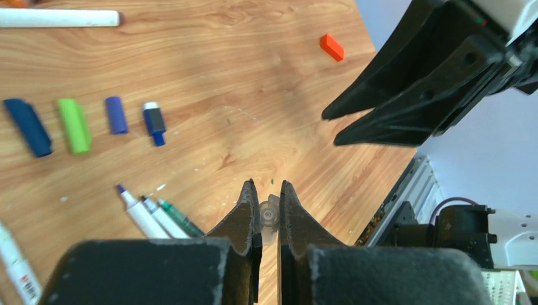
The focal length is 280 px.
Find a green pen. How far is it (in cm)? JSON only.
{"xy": [176, 215], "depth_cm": 24.1}
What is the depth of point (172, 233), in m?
0.235
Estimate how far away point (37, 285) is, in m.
0.172
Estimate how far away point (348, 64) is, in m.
0.530
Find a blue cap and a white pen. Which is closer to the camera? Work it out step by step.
Blue cap: at (21, 110), depth ≈ 18.3 cm
White pen: at (150, 228), depth ≈ 22.2 cm
Compare the depths: 18.3 < 22.2
Closer to the camera: blue cap
